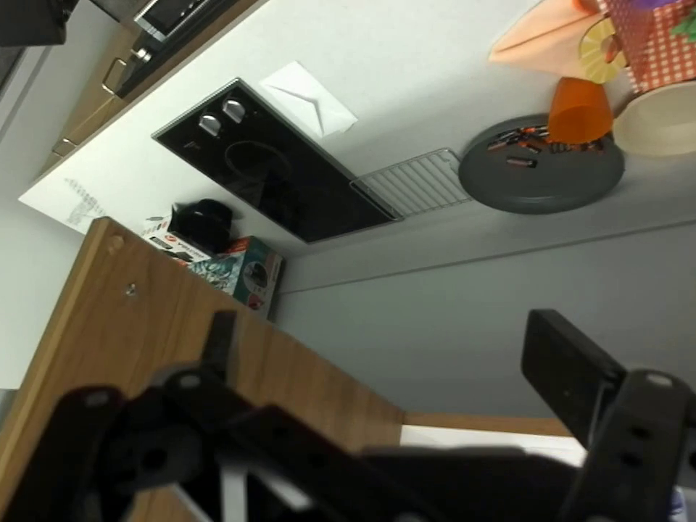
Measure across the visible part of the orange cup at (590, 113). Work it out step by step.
True span ~ 8.2 cm
Edges: (551, 108), (613, 116)
Span in the image = sqrt((613 - 551)**2 + (116 - 108)**2) = 63 px
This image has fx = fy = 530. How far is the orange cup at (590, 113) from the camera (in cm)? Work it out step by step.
Depth = focal length * true span / span in the image = 530 * 8.2 / 63 = 69.0 cm
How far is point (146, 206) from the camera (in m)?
1.464
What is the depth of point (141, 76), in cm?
115.0
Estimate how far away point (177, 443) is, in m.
0.113
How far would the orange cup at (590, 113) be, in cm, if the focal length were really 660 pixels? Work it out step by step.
Depth = focal length * true span / span in the image = 660 * 8.2 / 63 = 85.9 cm
